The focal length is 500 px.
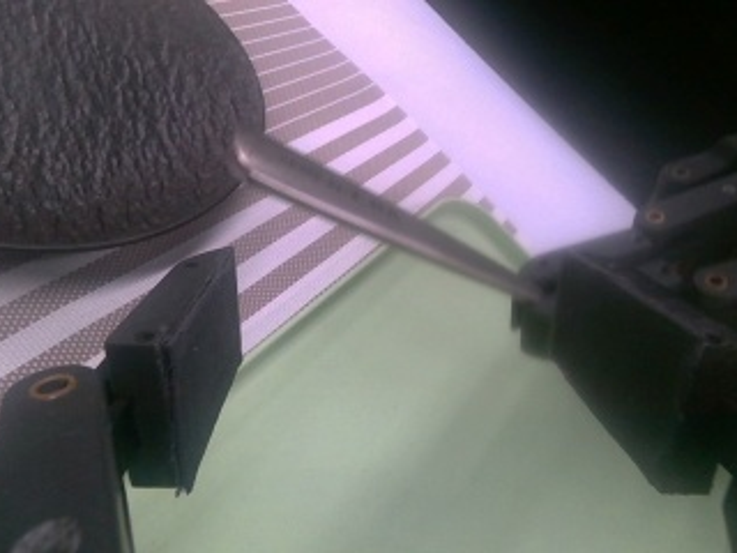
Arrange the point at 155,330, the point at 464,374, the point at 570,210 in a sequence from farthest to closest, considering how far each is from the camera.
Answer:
the point at 570,210
the point at 464,374
the point at 155,330

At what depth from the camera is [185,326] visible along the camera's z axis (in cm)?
7.4

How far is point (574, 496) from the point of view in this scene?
25.5 cm

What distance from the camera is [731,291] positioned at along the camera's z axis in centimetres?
12.7

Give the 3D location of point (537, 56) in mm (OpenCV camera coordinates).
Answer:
(156, -204, 468)

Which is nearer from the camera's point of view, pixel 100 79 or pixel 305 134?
pixel 100 79

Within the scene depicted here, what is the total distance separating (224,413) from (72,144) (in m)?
0.131

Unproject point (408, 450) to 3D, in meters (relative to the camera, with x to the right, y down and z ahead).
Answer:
(0.017, 0.076, 0.220)

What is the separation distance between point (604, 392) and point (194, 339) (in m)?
0.072

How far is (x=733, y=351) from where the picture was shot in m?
0.071

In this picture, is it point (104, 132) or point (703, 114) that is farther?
point (703, 114)

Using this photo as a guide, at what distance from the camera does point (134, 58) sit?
245 mm

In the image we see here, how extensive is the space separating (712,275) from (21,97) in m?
0.259

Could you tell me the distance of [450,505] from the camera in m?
0.216

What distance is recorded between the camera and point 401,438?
22.1cm

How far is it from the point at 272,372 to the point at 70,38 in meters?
0.191

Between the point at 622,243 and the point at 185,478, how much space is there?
12.5 cm

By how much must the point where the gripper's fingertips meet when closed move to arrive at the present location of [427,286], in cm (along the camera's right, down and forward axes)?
(2.7, -0.1, 16.5)

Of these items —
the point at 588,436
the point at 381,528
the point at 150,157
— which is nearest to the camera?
the point at 381,528

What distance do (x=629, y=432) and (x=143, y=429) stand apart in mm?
78

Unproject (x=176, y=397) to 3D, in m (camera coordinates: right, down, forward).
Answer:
(-0.028, 0.017, 0.070)

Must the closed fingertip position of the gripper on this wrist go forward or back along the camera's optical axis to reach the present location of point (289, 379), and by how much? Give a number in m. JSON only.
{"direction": "forward", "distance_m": 0.095}

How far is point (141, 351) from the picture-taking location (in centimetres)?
6.7

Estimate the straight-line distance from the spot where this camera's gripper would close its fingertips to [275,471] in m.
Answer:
0.107

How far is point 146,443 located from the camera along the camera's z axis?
7.2 centimetres

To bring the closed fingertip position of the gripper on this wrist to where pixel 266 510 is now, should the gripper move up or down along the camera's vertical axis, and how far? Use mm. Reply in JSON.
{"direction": "down", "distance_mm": 78}

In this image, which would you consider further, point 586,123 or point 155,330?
point 586,123
